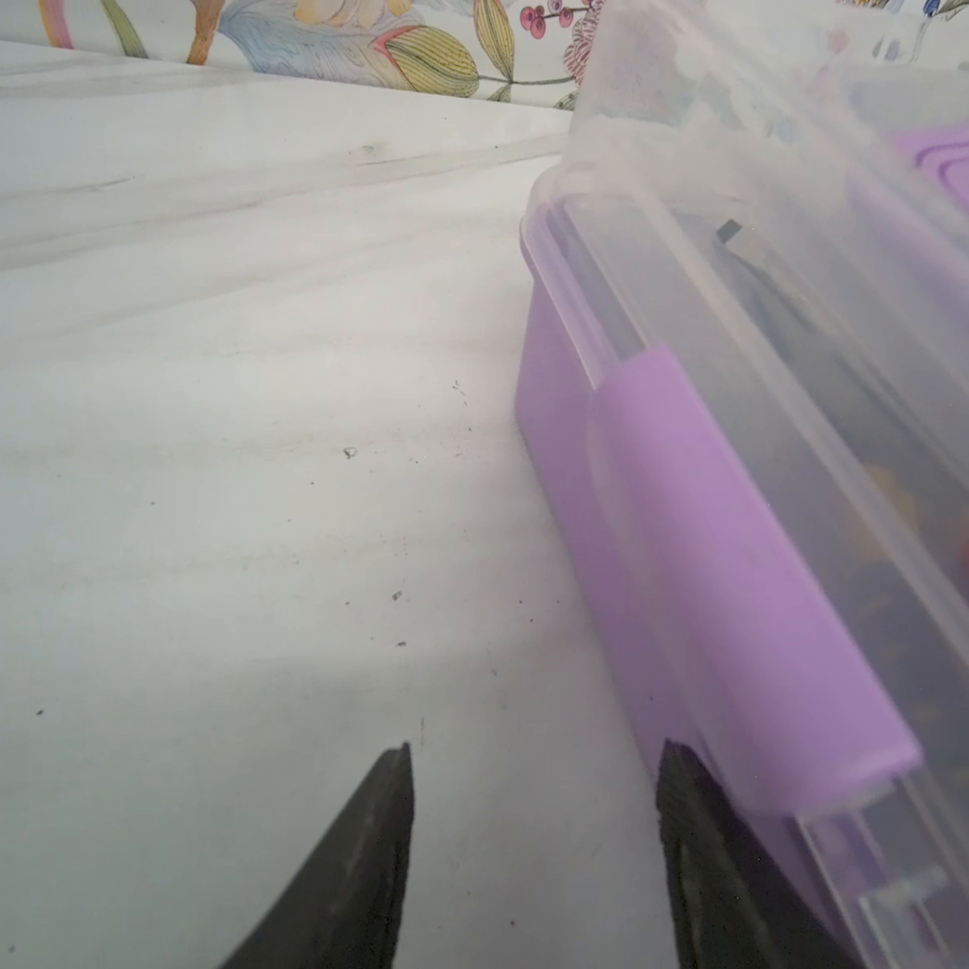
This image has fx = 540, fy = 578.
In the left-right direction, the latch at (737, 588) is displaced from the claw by 2.9 cm right.
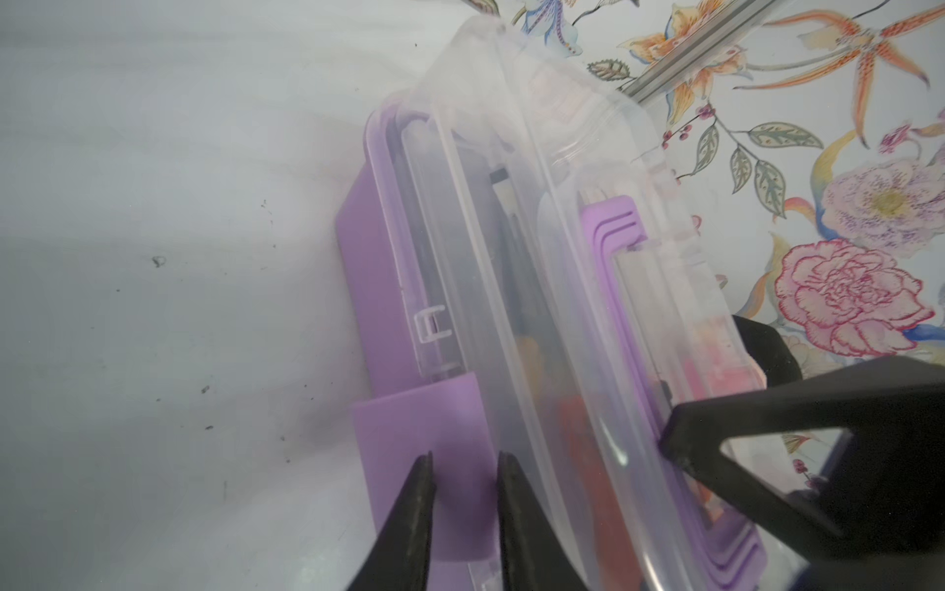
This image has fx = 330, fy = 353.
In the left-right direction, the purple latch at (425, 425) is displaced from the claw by 1.1 cm left.
